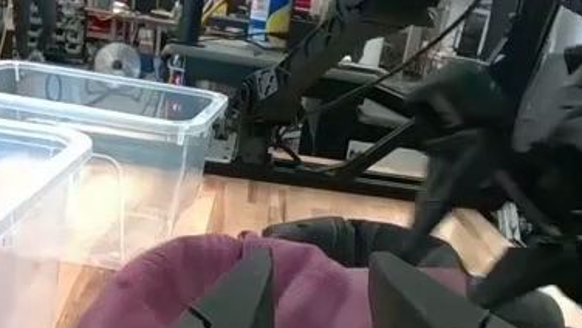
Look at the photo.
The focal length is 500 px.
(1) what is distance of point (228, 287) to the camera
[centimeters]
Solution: 8.4 centimeters
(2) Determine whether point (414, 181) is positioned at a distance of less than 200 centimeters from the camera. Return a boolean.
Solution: true
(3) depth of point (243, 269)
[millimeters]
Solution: 93 millimeters
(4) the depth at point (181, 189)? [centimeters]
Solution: 45.9 centimeters
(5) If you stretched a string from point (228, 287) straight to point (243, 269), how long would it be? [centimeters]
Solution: 0.9 centimeters
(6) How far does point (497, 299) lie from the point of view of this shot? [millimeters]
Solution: 298 millimeters
